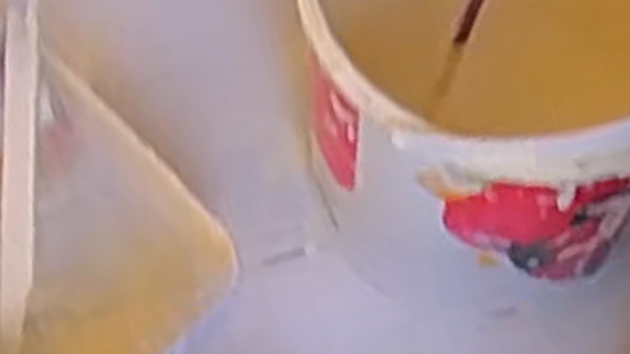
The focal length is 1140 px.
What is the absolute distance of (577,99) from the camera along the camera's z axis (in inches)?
25.20

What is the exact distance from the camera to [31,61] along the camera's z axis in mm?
529

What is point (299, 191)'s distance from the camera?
611 millimetres

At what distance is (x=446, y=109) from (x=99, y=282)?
210 millimetres

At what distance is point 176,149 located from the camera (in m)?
0.61

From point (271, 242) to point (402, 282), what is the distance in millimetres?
70

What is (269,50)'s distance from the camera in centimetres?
65.7

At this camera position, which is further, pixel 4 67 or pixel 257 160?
pixel 257 160

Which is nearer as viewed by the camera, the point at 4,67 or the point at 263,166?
the point at 4,67

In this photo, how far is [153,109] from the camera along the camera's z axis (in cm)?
62.0

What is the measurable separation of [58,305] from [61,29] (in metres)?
0.16

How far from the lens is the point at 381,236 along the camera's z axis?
0.59 meters

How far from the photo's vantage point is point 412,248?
586 millimetres

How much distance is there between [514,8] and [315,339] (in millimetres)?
205

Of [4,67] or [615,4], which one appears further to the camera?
[615,4]

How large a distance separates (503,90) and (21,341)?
290mm

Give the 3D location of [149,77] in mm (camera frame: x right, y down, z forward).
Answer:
(-92, -56, 629)

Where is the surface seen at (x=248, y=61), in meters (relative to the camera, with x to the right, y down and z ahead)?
(-0.038, -0.066, 0.650)

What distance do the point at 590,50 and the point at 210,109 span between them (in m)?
0.21

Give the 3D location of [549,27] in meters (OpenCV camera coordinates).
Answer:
(0.125, -0.080, 0.621)

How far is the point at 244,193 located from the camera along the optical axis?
60.6 centimetres
